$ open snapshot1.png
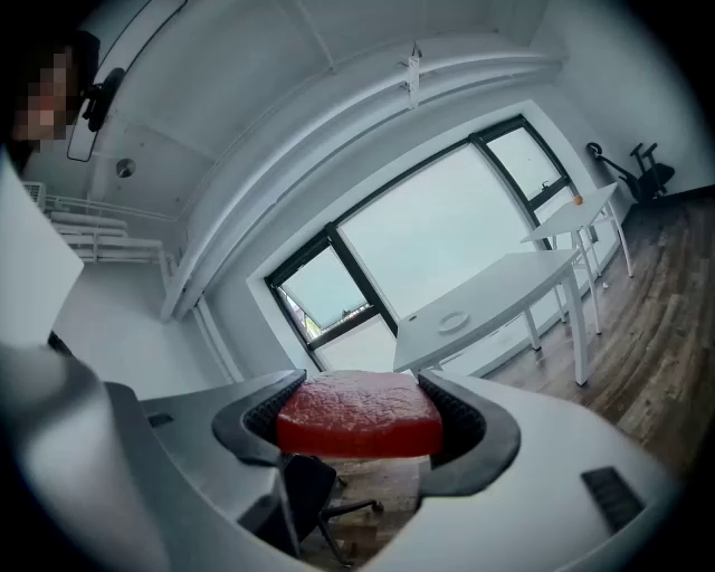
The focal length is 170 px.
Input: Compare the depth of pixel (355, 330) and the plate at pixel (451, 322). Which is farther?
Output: Pixel (355, 330).
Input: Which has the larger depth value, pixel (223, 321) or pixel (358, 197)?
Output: Pixel (223, 321).
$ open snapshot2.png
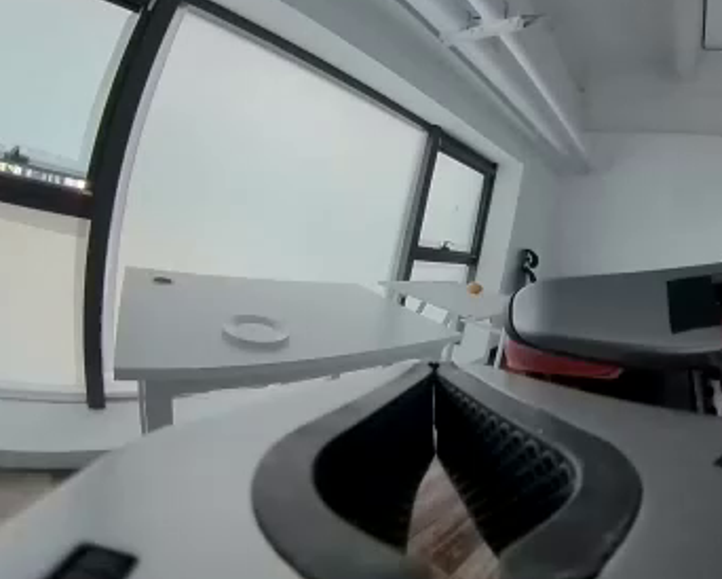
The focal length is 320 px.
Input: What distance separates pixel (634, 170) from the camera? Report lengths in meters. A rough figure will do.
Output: 2.2 meters.
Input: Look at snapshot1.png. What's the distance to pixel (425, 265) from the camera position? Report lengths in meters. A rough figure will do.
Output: 1.4 meters.
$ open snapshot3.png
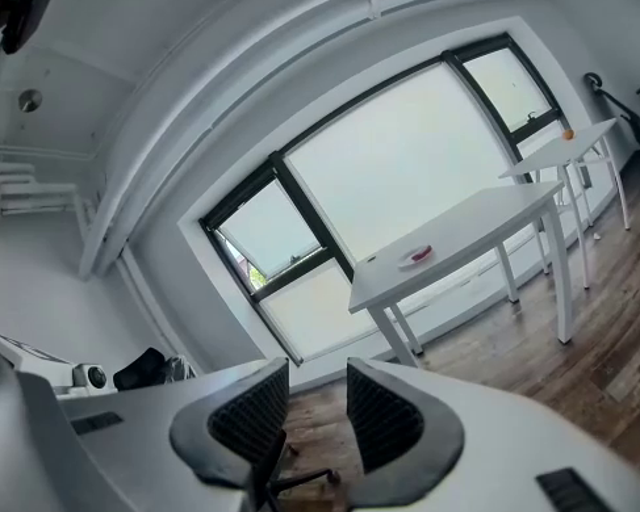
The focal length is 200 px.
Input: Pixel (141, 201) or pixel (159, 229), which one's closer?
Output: Pixel (141, 201).
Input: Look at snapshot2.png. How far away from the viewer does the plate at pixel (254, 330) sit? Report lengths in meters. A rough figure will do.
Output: 0.8 meters.
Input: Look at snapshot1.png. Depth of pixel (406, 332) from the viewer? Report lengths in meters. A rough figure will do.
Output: 0.9 meters.
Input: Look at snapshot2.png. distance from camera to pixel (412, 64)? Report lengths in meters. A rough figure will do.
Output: 1.3 meters.
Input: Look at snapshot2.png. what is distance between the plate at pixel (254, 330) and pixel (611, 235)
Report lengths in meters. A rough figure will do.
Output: 3.2 meters.
